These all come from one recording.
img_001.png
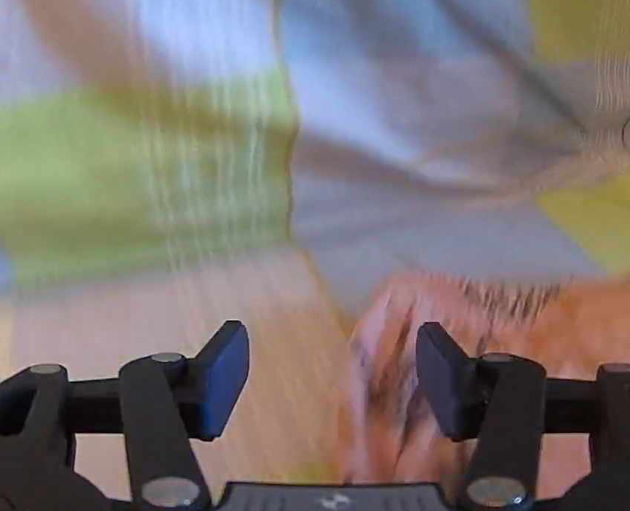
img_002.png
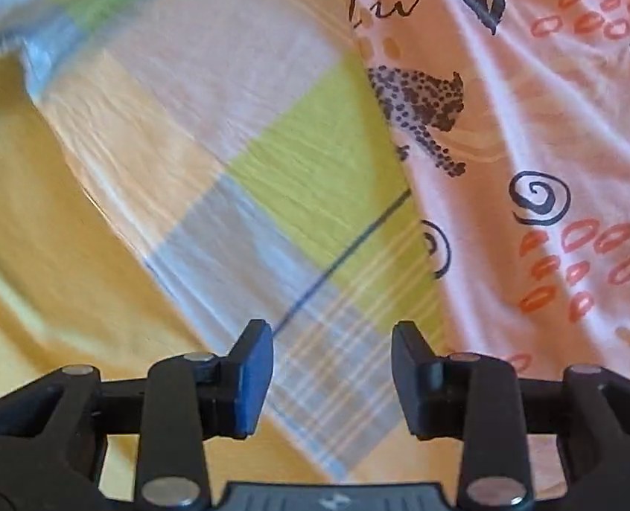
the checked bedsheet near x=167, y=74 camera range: 29 cm
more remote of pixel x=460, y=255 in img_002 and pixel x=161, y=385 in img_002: pixel x=460, y=255 in img_002
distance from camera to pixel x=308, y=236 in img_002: 26 cm
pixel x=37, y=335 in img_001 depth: 25 cm
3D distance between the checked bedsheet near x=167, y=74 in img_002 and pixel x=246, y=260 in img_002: 12 cm
